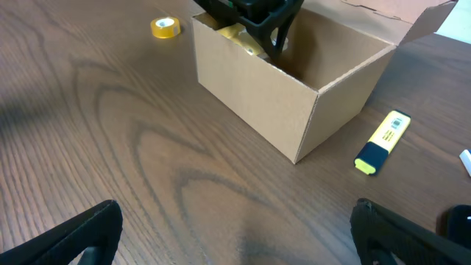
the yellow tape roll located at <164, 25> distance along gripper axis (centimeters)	42.2
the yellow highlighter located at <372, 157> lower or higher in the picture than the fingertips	higher
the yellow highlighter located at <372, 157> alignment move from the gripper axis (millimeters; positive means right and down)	(148, 60)
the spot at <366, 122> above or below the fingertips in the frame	above
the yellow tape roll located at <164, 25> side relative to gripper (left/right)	left
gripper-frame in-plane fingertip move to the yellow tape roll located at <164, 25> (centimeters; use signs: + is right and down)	(-13.4, -6.7)
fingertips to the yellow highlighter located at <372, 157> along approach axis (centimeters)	14.9
